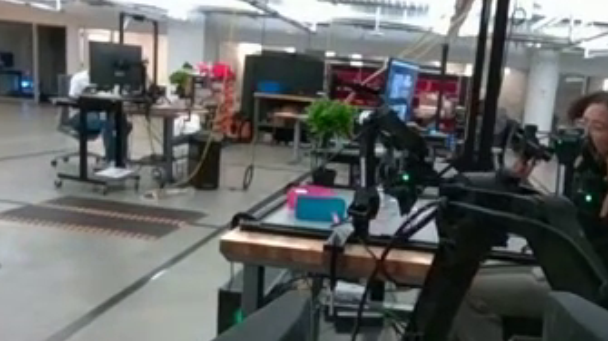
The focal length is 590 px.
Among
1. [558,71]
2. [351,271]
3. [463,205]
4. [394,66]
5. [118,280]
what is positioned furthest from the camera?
[558,71]

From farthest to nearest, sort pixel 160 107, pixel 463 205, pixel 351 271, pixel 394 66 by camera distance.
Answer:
pixel 160 107 > pixel 394 66 > pixel 351 271 > pixel 463 205

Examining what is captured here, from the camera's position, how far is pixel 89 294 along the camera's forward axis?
342.3 cm

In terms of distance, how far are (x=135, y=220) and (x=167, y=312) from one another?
188.9cm

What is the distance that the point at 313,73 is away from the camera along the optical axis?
5.65 meters

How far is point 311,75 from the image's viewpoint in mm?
5651

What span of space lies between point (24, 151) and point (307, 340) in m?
6.71

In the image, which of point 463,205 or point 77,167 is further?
point 77,167

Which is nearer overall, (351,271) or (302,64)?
(351,271)

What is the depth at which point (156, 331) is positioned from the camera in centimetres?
301.0

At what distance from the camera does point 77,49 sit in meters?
6.00

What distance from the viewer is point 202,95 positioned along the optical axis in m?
5.76

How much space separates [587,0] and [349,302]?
3.79 m

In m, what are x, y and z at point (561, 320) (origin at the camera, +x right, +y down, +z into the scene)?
(0.043, 0.025, 0.092)

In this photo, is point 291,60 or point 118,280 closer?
point 118,280

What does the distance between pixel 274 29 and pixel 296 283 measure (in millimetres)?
3696

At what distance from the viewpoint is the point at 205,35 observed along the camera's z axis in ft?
19.07

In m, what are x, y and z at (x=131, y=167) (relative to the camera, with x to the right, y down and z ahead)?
(-1.607, -0.012, 5.850)

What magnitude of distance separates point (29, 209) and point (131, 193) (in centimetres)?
90.7

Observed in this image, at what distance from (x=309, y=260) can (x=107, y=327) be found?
5.601 ft

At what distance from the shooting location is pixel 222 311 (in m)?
2.29

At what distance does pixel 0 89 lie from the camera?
20.161 ft

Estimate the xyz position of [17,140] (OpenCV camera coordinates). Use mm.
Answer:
(-2776, -274, 6201)
